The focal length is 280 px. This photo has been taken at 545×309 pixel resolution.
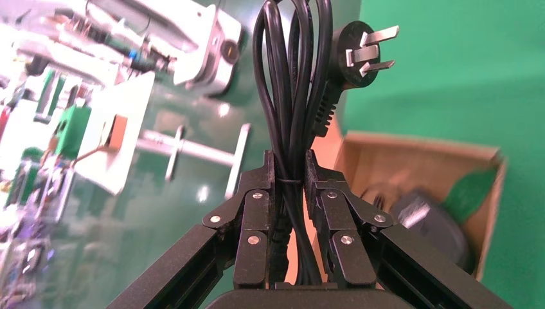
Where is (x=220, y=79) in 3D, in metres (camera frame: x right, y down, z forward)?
(-0.393, -0.580, 2.070)

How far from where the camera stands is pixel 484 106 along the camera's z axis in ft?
1.095

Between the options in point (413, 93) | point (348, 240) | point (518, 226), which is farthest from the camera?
point (413, 93)

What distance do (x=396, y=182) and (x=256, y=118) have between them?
1.513 metres

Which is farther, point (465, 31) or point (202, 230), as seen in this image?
point (465, 31)

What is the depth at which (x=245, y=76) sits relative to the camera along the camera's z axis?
2022 mm

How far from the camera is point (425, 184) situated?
1.167 feet

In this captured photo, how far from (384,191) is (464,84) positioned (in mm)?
170

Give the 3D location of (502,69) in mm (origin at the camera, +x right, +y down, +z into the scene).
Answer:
(273, -105, 329)

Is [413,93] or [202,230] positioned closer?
[202,230]

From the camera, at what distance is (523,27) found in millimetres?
325

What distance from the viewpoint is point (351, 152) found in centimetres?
41.1

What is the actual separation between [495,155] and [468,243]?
0.334ft

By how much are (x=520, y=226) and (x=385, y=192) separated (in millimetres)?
143

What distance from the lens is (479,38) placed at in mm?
354

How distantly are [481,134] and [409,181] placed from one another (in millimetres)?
98

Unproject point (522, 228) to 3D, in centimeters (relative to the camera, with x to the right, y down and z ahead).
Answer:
(25.7, 7.3, 28.7)

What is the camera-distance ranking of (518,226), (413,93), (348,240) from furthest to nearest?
(413,93) > (518,226) > (348,240)

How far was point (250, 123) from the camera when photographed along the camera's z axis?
6.132 ft

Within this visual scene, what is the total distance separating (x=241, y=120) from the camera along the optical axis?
1933 millimetres

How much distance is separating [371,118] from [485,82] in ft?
0.479

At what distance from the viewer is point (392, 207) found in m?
0.362

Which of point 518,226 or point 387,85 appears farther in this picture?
point 387,85
